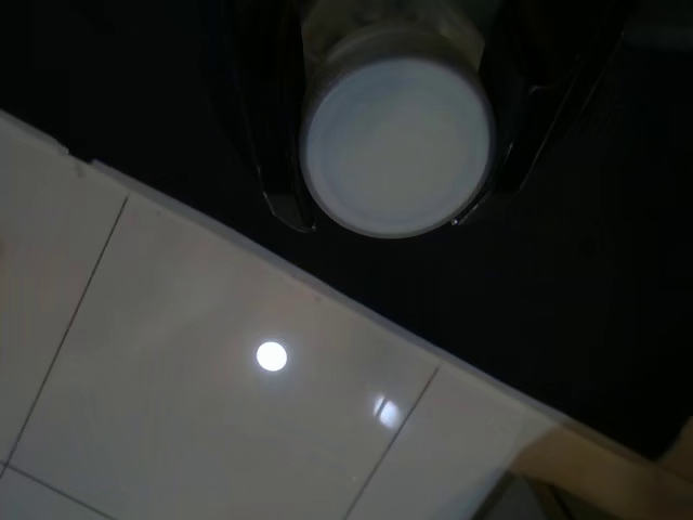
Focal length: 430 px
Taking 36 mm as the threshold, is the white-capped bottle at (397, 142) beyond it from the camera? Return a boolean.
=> True
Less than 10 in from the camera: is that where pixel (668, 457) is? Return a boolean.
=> False
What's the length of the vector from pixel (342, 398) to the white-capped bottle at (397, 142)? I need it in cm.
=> They're about 73.8 cm apart.
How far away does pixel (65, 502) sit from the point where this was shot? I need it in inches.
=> The depth is 33.0 in.
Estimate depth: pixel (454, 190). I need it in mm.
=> Depth: 82 mm.
